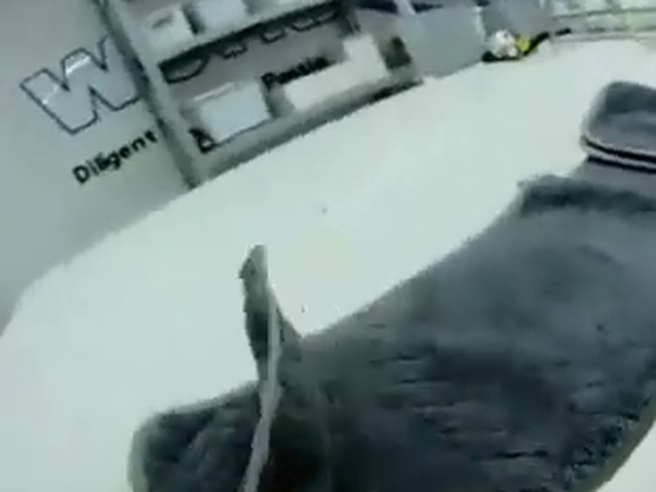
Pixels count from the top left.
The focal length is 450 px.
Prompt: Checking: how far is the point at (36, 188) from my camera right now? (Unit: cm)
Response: 213.6 centimetres.

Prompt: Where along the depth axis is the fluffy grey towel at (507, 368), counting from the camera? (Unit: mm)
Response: 186 millimetres.

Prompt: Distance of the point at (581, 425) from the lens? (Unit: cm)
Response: 14.1 centimetres.

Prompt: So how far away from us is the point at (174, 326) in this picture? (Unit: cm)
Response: 36.3 centimetres.

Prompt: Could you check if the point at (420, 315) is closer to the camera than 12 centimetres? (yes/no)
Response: No.

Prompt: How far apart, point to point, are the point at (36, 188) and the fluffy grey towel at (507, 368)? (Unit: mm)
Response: 2618 millimetres.

